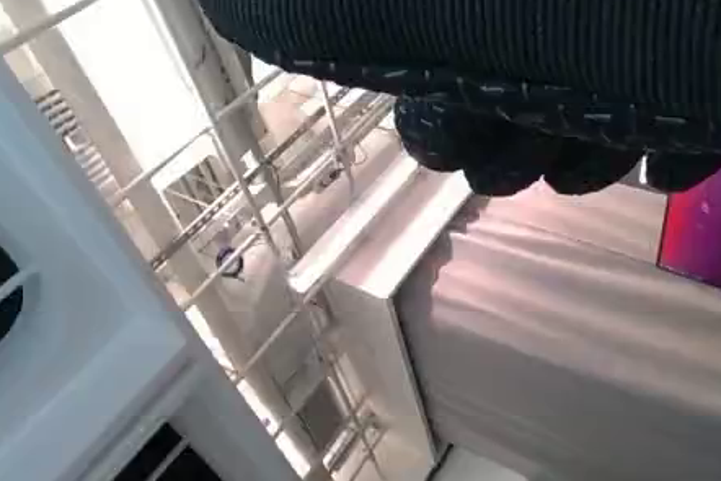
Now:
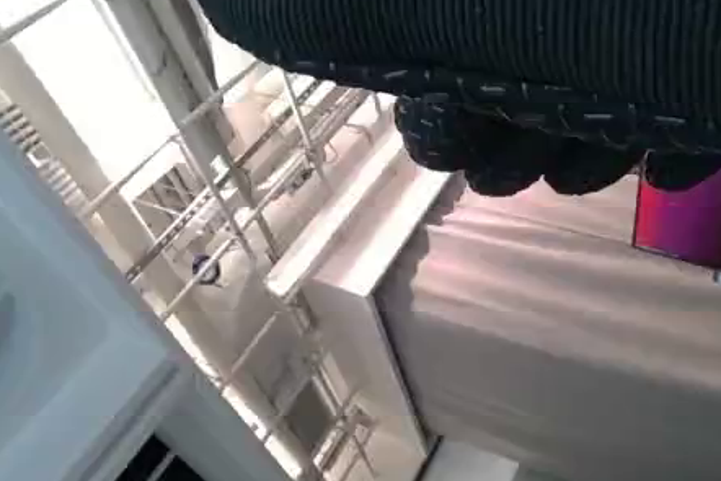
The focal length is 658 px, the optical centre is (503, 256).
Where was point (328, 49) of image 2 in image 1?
on the gripper
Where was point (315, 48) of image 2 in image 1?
on the gripper
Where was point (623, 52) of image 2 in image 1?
on the gripper
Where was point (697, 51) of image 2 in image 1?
on the gripper
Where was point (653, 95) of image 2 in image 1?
on the gripper
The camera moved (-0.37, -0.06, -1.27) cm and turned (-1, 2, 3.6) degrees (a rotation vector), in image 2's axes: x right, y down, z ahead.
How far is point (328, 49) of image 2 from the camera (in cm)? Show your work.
In image 1: it moves with the camera, so can't triangulate
Depth ≈ 7.9 cm
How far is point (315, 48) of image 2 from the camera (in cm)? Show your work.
In image 1: it moves with the camera, so can't triangulate
Depth ≈ 8.0 cm
